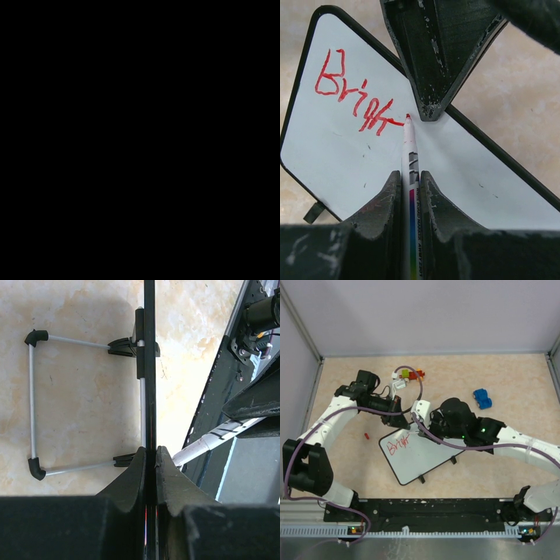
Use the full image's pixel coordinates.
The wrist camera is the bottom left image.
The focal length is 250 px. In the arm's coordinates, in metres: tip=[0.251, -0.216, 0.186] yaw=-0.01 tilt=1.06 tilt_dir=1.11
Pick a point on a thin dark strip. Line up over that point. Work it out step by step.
Thin dark strip: at (150, 367)
Where the gripper would land: (60, 441)
Error right in the image ≈ -0.014 m, after correcting for the viewing angle (in raw pixels, the point is right of the landing spot)
Error up in the image ≈ 0.046 m
Image right, in the arm's axes = (cos(yaw), sin(yaw)) = (cos(-0.01), sin(-0.01)) = (1.000, -0.010)
Image up, in the arm's axes = (-sin(yaw), cos(yaw)) = (0.010, 1.000)
Move = error right * image right + error up * image up = -0.014 * (1.000, -0.010) + 0.046 * (0.010, 1.000) = (-0.014, 0.046) m
Target = tip + move = (0.251, -0.216) + (-0.014, 0.046) = (0.237, -0.170) m
Length of the move = sqrt((-0.014)^2 + 0.046^2) = 0.048 m
Lined up to begin with (within 0.02 m)? 0.048 >= 0.02, so no
